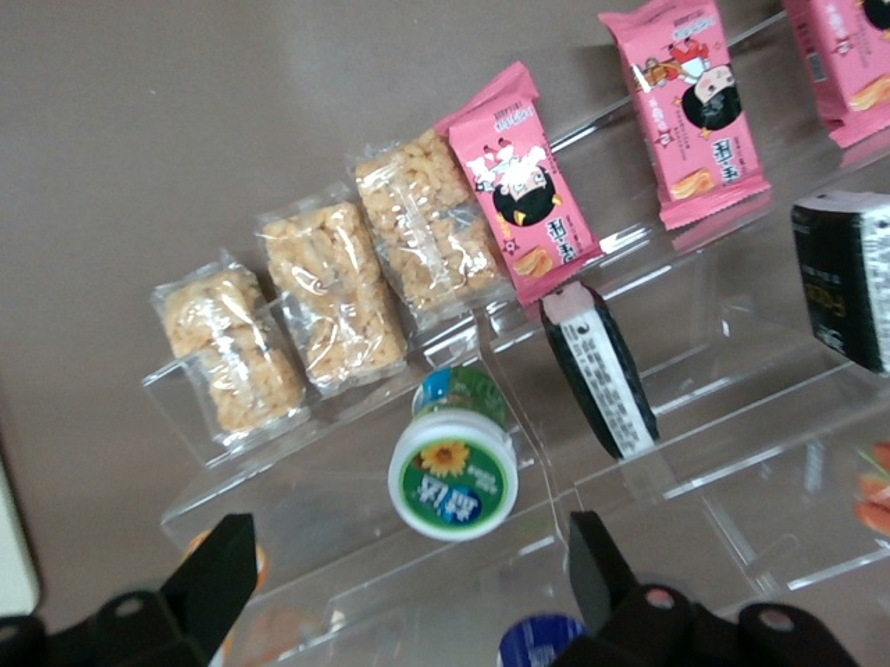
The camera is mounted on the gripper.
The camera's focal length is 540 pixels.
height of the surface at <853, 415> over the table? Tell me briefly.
It's 143mm up.
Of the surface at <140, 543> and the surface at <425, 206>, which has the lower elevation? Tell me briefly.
The surface at <140, 543> is lower.
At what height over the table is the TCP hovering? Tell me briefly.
I'd estimate 234mm.
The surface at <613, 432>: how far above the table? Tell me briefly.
It's 139mm up.
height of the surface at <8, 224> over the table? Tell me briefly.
Its height is 0mm.
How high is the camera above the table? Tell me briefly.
The camera is at 371mm.
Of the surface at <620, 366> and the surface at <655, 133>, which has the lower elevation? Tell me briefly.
It's the surface at <655, 133>.
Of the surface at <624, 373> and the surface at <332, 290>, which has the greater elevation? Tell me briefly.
The surface at <624, 373> is higher.
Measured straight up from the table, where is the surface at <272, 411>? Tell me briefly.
It's 52mm up.
